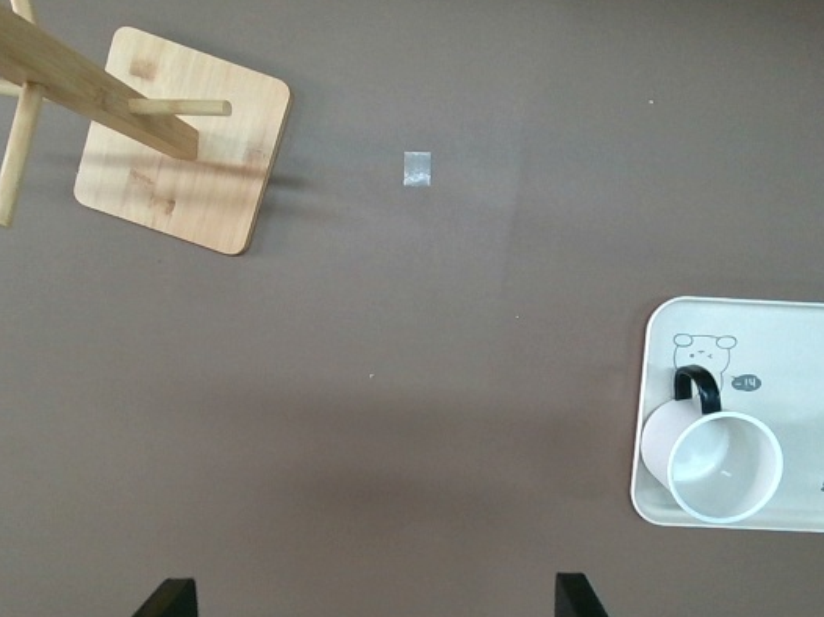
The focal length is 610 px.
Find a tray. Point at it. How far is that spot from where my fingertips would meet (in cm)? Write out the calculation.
Where the fingertips would meet: pixel (380, 590), depth ≈ 16.4 cm
Tray: pixel (801, 365), depth ≈ 56.5 cm
Forward = object depth - fingertip depth = 56.5 - 16.4 = 40.1 cm
Right of the fingertips ≈ 37.0 cm
Down from the fingertips ≈ -5.8 cm
Straight-line distance = sqrt(forward^2 + right^2 + down^2) = sqrt(40.1^2 + 37.0^2 + (-5.8)^2) = 54.9 cm
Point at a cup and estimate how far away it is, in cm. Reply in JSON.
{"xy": [718, 459], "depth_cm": 57.9}
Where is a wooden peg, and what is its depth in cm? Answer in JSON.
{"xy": [148, 107], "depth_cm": 39.6}
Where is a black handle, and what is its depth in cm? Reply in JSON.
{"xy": [686, 373], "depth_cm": 54.1}
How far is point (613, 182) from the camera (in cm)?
54.5
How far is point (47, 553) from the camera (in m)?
0.592
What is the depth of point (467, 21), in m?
0.528
